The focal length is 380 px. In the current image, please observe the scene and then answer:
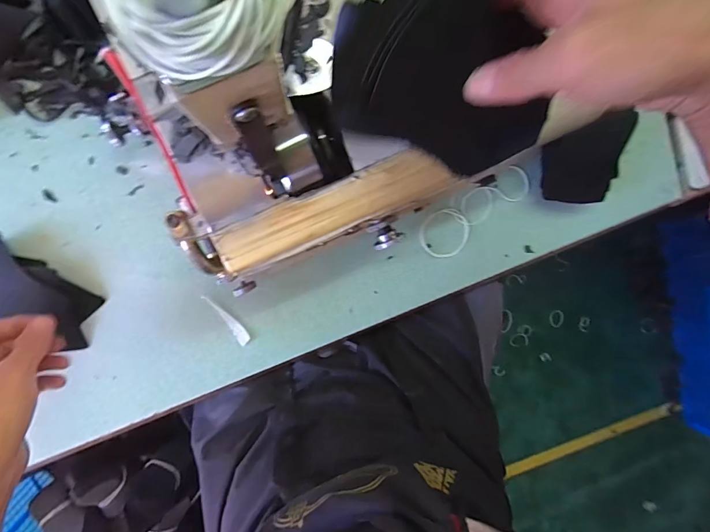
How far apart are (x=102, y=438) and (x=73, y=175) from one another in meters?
0.296

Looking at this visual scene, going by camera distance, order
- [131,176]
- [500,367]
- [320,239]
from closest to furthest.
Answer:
[320,239], [131,176], [500,367]

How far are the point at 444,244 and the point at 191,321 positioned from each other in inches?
12.10

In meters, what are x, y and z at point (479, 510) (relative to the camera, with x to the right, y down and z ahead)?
(0.117, 0.230, 0.360)

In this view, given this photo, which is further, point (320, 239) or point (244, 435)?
point (244, 435)

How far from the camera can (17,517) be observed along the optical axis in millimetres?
826

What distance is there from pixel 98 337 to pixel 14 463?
6.44 inches

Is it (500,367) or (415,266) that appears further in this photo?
(500,367)

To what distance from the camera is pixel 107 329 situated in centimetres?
42.3

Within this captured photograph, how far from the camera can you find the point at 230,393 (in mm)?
480

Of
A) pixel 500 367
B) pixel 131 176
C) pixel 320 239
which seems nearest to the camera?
pixel 320 239

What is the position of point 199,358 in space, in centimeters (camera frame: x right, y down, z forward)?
(-17.9, 10.6, 43.8)

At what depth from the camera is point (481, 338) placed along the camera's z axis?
19.94 inches

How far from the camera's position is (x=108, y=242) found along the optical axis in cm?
41.2

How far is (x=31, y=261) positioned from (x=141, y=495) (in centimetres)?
64.1

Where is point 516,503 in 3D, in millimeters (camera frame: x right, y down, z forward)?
(709, 1041, 1673)

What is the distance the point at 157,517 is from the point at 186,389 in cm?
59.7

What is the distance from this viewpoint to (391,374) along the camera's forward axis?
45.6cm

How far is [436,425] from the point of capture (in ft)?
1.370

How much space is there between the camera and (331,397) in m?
0.450

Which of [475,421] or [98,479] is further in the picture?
[98,479]

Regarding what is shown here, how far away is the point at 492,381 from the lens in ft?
4.997

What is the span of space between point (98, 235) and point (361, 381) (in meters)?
0.334
